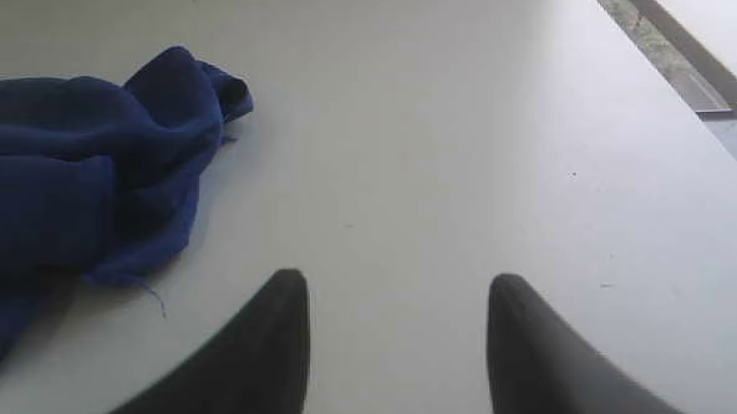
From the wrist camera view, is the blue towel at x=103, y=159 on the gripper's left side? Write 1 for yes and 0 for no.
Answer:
1
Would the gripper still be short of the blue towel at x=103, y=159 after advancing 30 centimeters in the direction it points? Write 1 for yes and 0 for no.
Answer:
0
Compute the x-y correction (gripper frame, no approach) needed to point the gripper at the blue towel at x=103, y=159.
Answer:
left 15.0 centimeters, then down 4.3 centimeters
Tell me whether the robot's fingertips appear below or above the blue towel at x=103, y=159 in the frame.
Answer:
below
